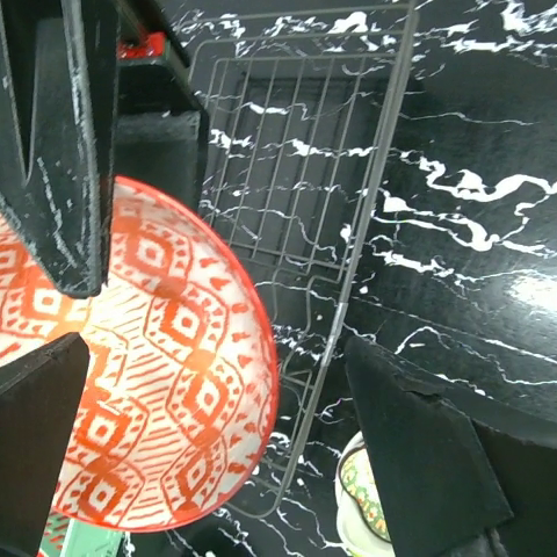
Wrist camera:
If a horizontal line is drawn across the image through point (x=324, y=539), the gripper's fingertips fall above it.
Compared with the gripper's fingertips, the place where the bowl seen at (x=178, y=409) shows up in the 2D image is lower.
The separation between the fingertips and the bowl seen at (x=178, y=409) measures 42 mm.
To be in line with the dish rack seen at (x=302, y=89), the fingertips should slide 81 mm to the right.
